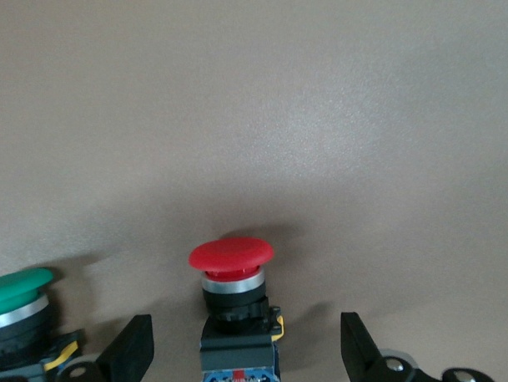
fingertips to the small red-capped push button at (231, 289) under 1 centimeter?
no
